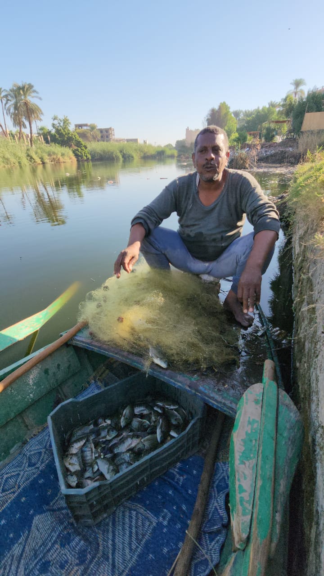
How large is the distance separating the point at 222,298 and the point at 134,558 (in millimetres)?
3305

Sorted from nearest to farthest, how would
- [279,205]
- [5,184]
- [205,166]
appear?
[205,166]
[279,205]
[5,184]

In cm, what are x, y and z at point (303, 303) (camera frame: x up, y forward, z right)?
(-17, 288, 155)

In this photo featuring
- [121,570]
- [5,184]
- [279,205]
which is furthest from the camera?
[5,184]

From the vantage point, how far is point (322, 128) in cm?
2275

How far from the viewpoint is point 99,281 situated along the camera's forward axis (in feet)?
20.9

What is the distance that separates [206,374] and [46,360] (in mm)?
1682

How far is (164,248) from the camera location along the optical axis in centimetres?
328

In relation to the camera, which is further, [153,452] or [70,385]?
[70,385]

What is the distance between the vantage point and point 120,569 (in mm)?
1671

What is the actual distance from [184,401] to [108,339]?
94cm

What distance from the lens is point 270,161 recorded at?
97.9 feet

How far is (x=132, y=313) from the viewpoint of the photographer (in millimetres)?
2604

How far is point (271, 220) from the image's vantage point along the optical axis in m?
2.39

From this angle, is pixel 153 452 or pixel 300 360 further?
pixel 300 360

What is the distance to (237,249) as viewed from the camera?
2.92m

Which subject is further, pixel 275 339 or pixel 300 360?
pixel 275 339

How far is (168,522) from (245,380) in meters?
1.15

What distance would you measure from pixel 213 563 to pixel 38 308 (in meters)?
4.89

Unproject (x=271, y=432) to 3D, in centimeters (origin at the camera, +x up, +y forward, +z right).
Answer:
(-73, 133, 55)

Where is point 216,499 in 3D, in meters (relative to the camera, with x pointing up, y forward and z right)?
(-1.57, 1.95, 0.41)

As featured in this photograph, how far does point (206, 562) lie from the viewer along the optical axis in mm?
1669

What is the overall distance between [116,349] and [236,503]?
61.5 inches
